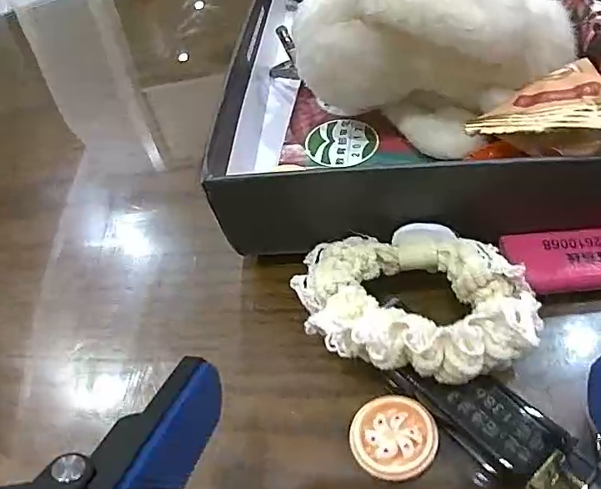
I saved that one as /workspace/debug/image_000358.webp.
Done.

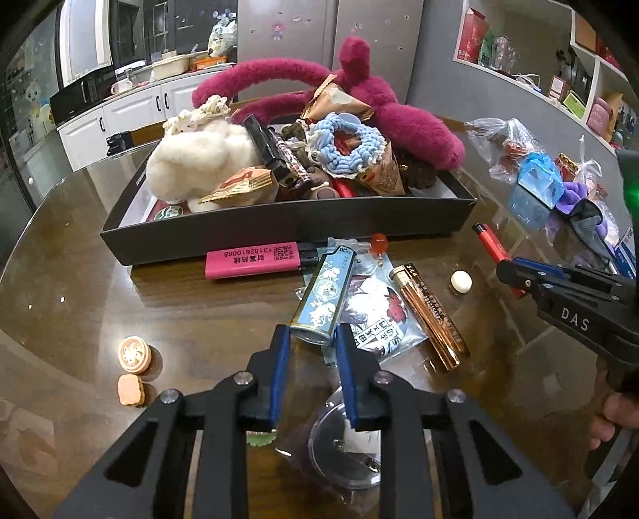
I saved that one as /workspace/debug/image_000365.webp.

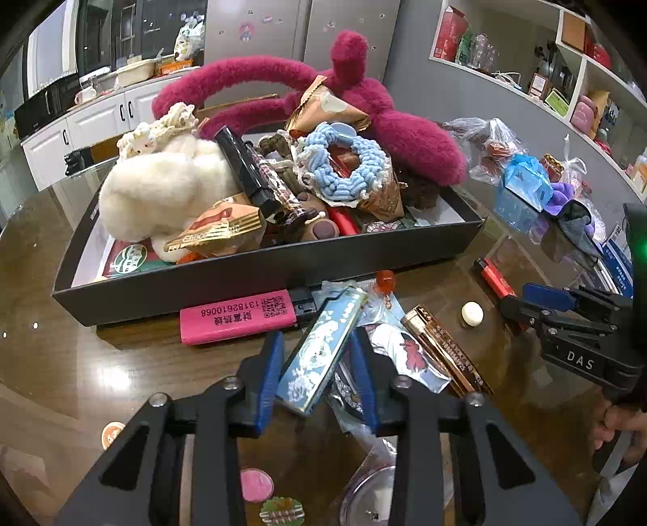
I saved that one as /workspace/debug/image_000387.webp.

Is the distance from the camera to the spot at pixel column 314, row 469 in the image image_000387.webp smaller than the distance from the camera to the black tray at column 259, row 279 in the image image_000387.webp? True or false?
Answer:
true
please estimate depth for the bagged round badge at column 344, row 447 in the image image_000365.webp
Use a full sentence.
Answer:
The picture puts the bagged round badge at column 344, row 447 in the image image_000365.webp at a depth of 3.8 inches.
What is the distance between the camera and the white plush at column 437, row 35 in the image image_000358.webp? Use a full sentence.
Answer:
From the look of it, the white plush at column 437, row 35 in the image image_000358.webp is 5.7 inches from the camera.
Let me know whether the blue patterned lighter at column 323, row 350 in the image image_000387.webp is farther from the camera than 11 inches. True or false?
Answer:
false
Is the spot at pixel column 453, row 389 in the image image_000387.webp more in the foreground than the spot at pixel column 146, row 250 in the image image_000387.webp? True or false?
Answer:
true
